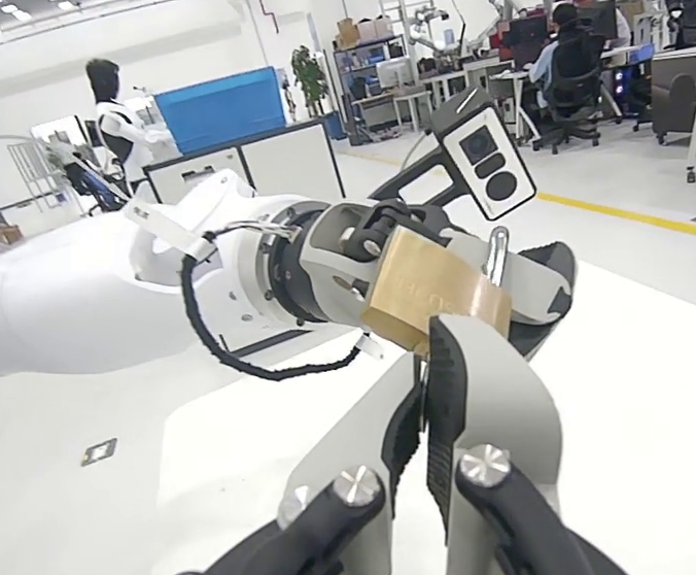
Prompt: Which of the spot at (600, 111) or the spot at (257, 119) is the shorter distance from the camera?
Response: the spot at (257, 119)

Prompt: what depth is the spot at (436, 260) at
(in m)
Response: 0.17 m

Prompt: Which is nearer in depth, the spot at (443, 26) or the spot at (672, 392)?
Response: the spot at (672, 392)

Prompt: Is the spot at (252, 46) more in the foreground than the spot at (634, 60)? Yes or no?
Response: no

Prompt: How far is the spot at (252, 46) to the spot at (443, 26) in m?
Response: 2.45 m

